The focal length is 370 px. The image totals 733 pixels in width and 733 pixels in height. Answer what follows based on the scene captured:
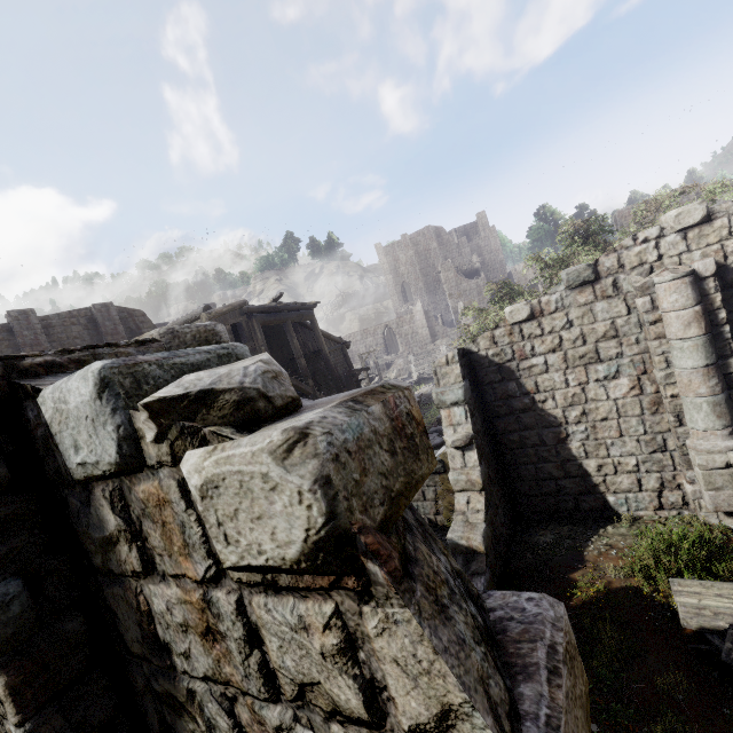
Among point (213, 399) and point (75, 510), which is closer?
point (213, 399)

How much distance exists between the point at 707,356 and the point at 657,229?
2.82 metres

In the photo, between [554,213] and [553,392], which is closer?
[553,392]

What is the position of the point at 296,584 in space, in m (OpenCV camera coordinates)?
(-0.23, 0.70, 1.18)

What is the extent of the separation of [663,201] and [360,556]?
17763 mm

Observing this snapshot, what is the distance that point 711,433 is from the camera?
24.8ft

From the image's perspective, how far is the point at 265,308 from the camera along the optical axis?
1748 cm

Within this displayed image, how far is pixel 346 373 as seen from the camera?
19.4 metres

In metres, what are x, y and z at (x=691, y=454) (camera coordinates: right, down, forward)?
(6.98, 1.88, 7.88)

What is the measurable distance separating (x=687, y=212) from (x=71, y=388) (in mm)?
10283

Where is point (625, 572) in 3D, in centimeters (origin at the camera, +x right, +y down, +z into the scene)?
(518, 410, 731)

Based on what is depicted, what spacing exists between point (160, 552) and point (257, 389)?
85cm

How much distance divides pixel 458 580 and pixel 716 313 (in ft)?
30.0

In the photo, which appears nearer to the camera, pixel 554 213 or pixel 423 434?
pixel 423 434

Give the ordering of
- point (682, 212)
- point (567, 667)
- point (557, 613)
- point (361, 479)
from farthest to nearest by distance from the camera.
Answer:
point (682, 212) > point (557, 613) > point (567, 667) > point (361, 479)

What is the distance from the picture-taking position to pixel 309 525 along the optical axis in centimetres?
104

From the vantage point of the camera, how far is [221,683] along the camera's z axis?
1.52 m

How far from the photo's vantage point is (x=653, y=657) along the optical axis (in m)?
5.63

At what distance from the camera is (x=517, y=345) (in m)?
9.52

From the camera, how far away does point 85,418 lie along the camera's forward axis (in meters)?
1.50

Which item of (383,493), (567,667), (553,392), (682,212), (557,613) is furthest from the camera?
(553,392)

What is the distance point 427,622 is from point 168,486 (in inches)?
40.7

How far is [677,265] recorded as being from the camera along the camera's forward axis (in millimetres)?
7750
